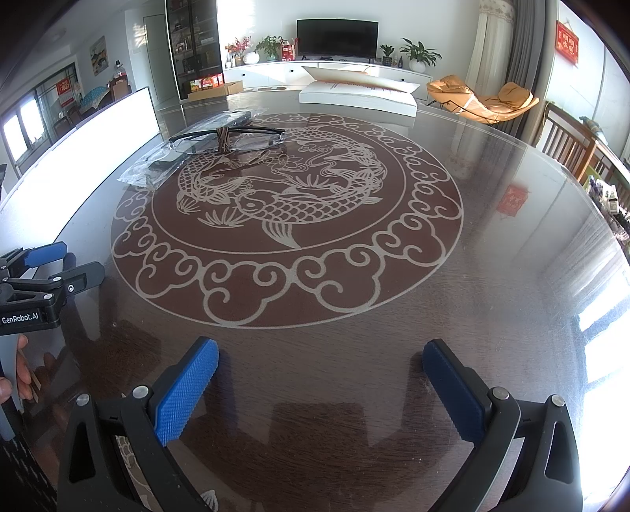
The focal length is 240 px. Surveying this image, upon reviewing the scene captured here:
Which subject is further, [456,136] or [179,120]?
[179,120]

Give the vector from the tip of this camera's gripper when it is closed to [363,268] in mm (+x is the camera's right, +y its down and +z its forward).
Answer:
(27, -38, 26)

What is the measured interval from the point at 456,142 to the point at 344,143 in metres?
0.197

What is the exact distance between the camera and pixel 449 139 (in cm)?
30.6

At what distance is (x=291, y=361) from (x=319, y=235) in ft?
0.297

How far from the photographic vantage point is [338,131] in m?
0.290

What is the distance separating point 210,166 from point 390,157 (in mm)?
206

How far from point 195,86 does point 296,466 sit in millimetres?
3621

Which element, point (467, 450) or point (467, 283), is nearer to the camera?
point (467, 450)

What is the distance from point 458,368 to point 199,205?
225 mm

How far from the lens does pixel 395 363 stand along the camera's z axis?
118 millimetres

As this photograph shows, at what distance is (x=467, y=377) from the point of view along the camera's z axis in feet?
0.242

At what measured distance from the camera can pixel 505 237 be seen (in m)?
0.176

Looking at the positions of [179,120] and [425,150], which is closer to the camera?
[425,150]

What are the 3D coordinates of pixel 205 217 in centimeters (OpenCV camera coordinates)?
(-9.7, -4.4, 18.6)

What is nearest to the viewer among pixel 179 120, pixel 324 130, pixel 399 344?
pixel 399 344

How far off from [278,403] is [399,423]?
62 mm

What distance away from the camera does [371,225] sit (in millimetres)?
178

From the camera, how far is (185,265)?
0.512 ft

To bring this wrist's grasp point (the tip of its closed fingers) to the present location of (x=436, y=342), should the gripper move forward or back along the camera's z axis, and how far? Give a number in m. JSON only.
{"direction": "back", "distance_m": 0.024}

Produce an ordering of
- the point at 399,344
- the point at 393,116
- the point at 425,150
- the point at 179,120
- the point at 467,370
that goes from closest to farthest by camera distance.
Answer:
the point at 467,370, the point at 399,344, the point at 425,150, the point at 393,116, the point at 179,120

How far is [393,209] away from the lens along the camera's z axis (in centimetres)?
19.1

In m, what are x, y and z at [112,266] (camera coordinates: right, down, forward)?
(-0.184, -0.003, 0.155)

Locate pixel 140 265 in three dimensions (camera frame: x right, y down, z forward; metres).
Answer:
(-0.144, -0.003, 0.156)

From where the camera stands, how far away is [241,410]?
4.05 inches

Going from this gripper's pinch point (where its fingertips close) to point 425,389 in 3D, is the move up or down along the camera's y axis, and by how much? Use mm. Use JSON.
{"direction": "down", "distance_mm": 27}

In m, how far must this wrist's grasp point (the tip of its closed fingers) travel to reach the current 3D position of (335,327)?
0.009
